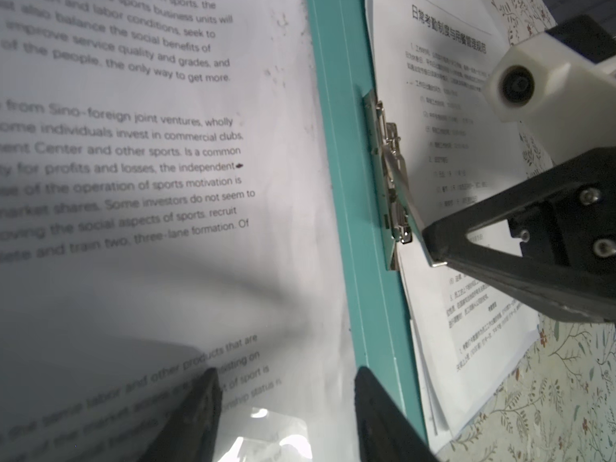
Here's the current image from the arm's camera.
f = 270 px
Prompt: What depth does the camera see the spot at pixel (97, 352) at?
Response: ~76 mm

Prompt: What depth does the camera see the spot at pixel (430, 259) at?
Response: ~136 mm

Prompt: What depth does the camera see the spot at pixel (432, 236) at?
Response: ~137 mm

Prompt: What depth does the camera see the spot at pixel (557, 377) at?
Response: ~327 mm

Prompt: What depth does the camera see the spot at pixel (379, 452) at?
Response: ~75 mm

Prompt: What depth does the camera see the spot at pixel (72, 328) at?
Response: ~73 mm

